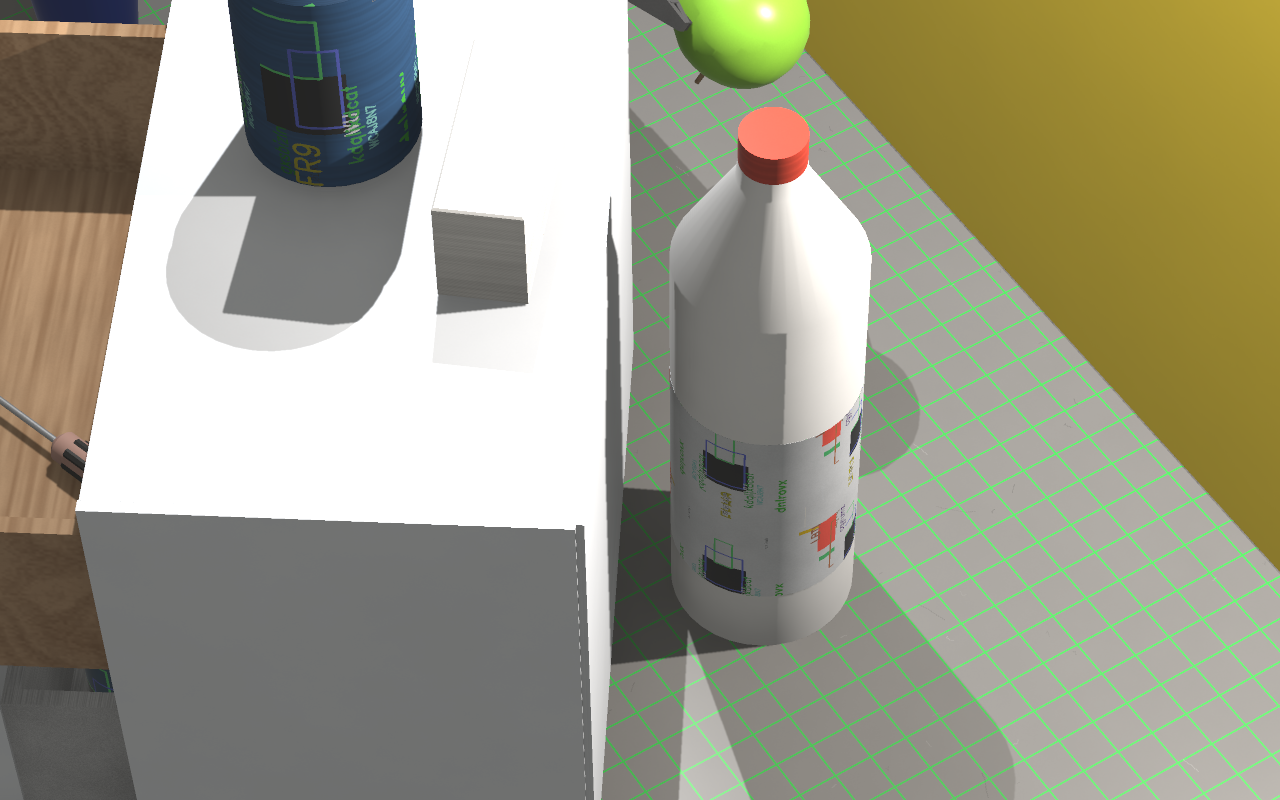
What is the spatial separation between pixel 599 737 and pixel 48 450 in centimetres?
28.1

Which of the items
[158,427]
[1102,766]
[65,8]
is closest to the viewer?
[158,427]

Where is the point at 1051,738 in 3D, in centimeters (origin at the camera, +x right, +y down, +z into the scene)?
(19.2, 15.8, 172.7)

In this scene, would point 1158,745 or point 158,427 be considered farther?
point 1158,745

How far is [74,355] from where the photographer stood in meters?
1.703

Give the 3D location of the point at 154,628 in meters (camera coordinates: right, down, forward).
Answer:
(-0.204, 0.096, 1.552)

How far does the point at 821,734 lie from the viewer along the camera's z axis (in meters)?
1.730

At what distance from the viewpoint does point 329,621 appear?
1.542 m

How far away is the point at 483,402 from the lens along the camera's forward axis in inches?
60.00

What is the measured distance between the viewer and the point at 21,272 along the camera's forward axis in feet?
5.691

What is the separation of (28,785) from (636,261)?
1.446 ft

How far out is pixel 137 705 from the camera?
1599 millimetres

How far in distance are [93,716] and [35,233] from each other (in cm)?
25.5

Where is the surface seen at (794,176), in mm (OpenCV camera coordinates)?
(65, -94, 1550)

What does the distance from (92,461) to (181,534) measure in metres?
0.048

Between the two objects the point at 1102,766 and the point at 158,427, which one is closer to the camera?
the point at 158,427

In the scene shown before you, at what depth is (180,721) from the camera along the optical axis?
63.26 inches

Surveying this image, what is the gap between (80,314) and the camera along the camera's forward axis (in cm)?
171.8

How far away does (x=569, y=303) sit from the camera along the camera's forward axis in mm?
1557

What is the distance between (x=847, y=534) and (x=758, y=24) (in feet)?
0.798

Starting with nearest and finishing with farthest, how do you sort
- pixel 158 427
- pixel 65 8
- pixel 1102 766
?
pixel 158 427, pixel 1102 766, pixel 65 8

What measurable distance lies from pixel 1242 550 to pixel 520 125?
1.518 feet

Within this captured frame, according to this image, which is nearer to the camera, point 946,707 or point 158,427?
point 158,427
